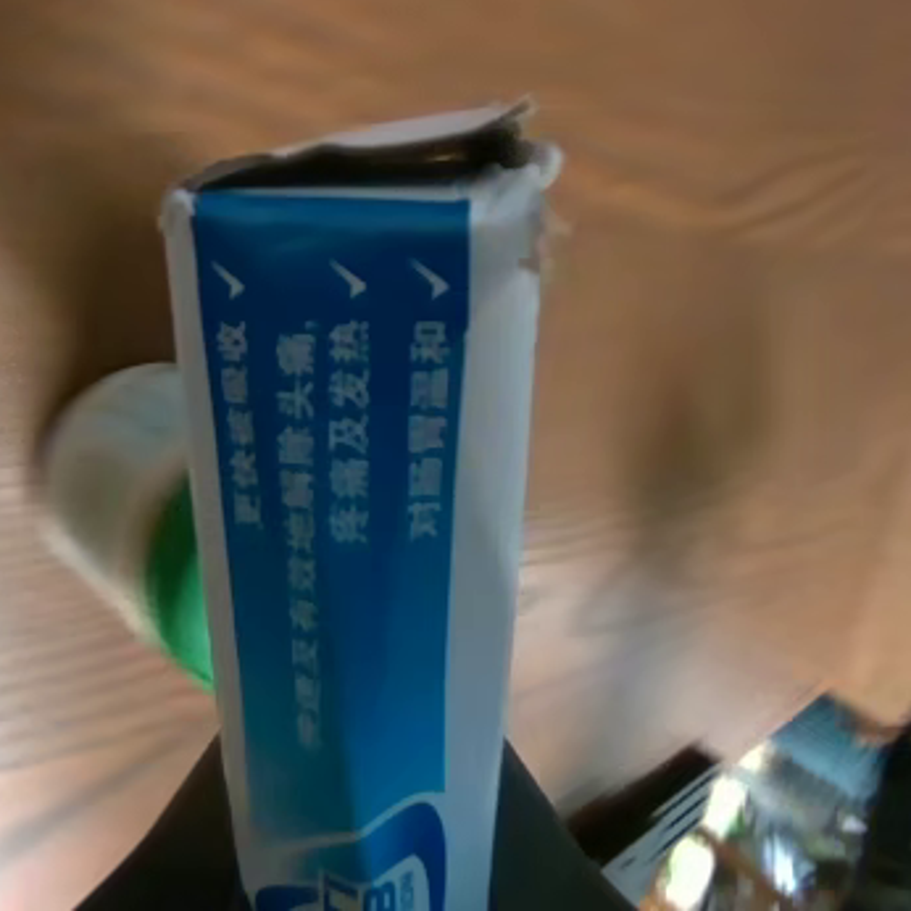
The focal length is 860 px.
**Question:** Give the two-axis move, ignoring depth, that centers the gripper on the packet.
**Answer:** Slide 0.1 centimeters to the left and 6.1 centimeters up.

